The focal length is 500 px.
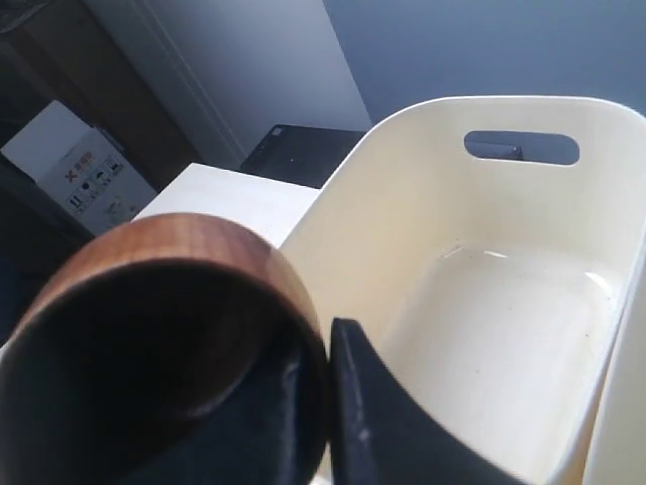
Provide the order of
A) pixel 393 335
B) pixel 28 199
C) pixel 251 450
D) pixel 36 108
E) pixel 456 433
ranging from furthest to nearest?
1. pixel 36 108
2. pixel 28 199
3. pixel 393 335
4. pixel 456 433
5. pixel 251 450

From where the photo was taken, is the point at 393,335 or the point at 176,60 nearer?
the point at 393,335

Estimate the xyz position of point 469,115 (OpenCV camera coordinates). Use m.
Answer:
(0.101, -0.072, 0.340)

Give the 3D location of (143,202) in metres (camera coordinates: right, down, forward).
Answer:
(-0.531, -0.055, 1.496)

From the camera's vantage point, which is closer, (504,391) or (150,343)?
(150,343)

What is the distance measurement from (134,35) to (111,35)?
0.14 metres

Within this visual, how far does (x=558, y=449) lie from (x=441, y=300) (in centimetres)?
13.2

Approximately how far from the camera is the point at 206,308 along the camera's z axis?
0.14 m

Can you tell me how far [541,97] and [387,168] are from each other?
0.11 meters

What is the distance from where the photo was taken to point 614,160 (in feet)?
0.96

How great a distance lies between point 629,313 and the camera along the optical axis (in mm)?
191

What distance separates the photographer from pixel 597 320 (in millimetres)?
339

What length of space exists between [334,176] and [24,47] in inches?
56.26

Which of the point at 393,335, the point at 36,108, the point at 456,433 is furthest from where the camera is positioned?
the point at 36,108

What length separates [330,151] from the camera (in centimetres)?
99.2

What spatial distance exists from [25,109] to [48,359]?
1.74 m

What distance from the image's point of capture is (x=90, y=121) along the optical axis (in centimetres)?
154.2

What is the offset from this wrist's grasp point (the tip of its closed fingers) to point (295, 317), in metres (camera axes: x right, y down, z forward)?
(-0.005, -0.012, -0.020)

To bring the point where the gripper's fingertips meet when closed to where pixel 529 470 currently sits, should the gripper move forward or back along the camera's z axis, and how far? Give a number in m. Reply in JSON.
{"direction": "forward", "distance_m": 0.175}

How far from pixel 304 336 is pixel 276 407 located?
2.3 centimetres

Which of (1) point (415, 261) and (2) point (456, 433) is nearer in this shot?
(2) point (456, 433)

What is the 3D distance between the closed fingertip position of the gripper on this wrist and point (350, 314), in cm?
24.3

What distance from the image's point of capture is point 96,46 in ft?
5.04

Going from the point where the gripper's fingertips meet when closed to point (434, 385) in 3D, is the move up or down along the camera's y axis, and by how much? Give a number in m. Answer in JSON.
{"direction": "down", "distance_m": 0.084}

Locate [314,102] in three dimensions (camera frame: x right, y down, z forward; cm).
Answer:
(-1.5, -27.0, 113.5)

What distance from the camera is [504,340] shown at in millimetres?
356

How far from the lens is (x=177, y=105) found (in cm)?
166.0
